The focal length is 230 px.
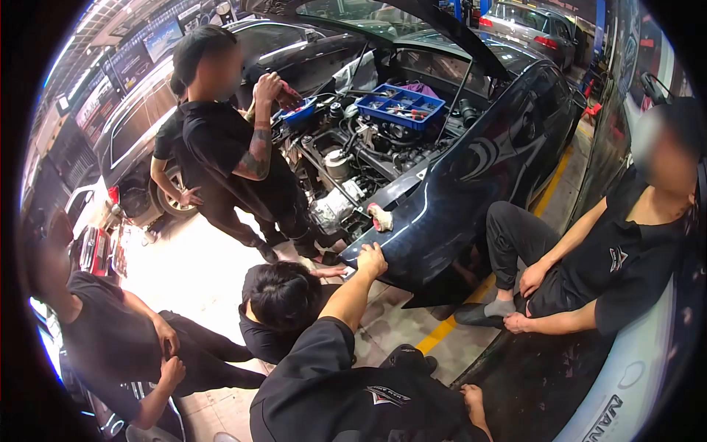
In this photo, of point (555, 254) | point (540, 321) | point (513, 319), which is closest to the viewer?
point (540, 321)

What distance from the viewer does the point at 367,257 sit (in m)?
0.672

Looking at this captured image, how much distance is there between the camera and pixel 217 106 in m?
0.613

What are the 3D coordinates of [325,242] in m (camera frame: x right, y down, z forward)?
(-0.266, 0.174, 1.426)

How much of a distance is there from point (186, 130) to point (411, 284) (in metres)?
0.978

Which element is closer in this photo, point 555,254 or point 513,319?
point 555,254

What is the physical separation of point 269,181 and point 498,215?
2.946 feet

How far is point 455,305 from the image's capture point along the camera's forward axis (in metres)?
0.991

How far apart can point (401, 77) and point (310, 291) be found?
1699mm

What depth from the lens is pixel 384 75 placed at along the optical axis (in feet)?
5.195

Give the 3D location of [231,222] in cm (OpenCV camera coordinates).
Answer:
(-93.7, 5.4, 134.8)

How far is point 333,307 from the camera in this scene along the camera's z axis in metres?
0.408

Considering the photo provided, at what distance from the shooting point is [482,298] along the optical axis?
1333 mm

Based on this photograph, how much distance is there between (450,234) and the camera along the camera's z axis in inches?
52.43

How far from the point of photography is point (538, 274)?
1.921ft

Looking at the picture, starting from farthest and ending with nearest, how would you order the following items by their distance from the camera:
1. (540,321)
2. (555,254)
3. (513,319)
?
(513,319) → (555,254) → (540,321)

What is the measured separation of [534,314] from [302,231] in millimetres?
1151

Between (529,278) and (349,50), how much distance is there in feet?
9.594

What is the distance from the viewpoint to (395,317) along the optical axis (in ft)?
4.611

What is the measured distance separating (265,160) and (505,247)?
0.871 m

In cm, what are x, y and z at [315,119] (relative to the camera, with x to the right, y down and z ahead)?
(-36.5, -67.1, 146.3)
